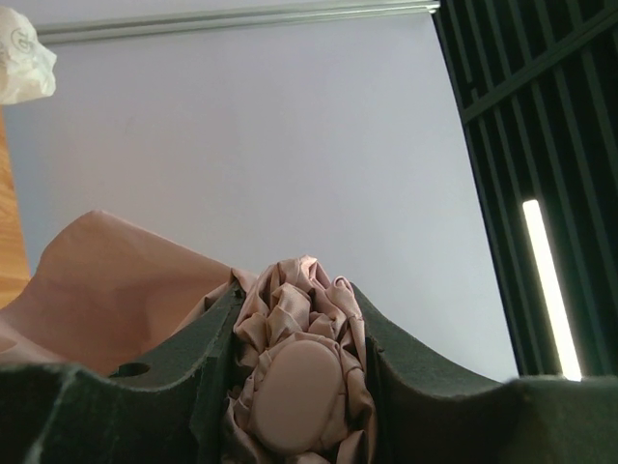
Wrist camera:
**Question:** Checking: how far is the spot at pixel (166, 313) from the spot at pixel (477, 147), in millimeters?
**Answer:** 2751

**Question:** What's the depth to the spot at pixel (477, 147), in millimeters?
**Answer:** 2629

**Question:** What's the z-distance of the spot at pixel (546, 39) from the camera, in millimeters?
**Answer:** 2141

